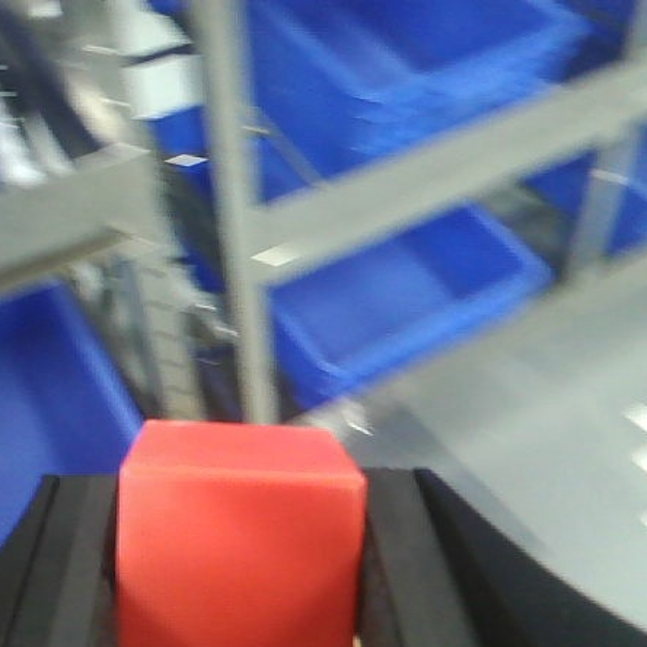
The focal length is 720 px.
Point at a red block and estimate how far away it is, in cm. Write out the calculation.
Position in the image: (242, 516)
Edge pixels: (116, 559), (357, 567)
Size in the image = sqrt((357 - 116)^2 + (567 - 559)^2) = 241 px
Actual size ≈ 3.2 cm
Distance = focal length * actual size / size in the image = 720 * 3.2 / 241 = 9.6 cm
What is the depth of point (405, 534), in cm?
9.5
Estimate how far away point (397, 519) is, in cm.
9.8
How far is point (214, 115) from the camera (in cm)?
67.5
